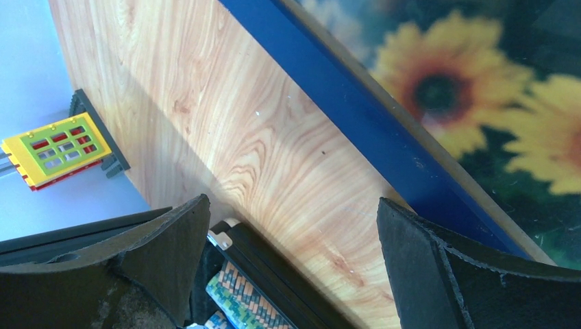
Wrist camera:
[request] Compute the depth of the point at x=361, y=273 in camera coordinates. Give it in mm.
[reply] 190 millimetres
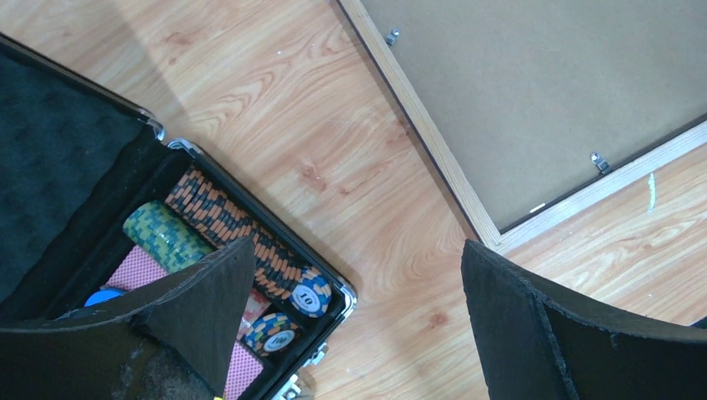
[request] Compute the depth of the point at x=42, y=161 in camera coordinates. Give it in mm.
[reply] 264 millimetres
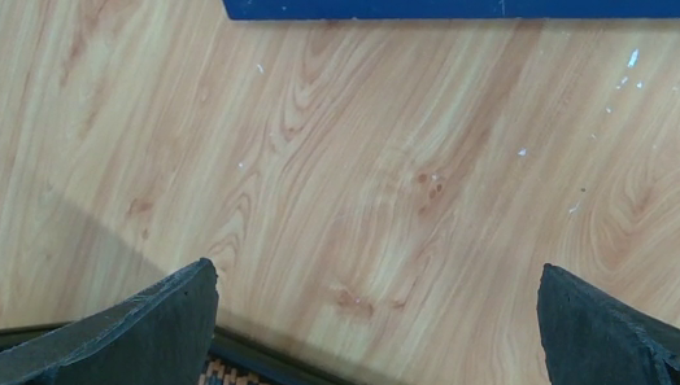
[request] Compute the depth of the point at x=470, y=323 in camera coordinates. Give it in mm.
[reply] 317 millimetres
